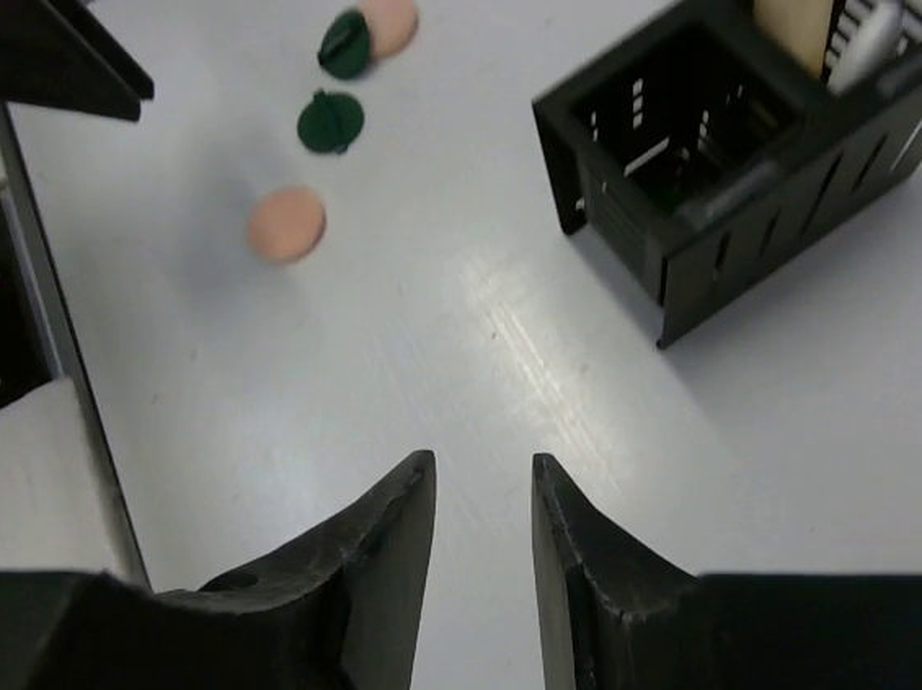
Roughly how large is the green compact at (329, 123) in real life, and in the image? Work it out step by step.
Actual size ~ 5.3 cm
Opposite edges: (315, 153), (345, 93)
Size in pixels = sqrt((345 - 315)**2 + (153 - 93)**2) = 67 px
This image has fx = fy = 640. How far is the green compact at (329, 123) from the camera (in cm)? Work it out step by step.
Depth = focal length * actual size / size in pixels = 640 * 5.3 / 67 = 50.6 cm
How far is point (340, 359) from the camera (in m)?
0.435
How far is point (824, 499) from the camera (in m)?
0.350
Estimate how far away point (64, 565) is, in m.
0.430
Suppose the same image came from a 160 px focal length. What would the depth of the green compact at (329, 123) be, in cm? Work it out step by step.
Depth = focal length * actual size / size in pixels = 160 * 5.3 / 67 = 12.7 cm
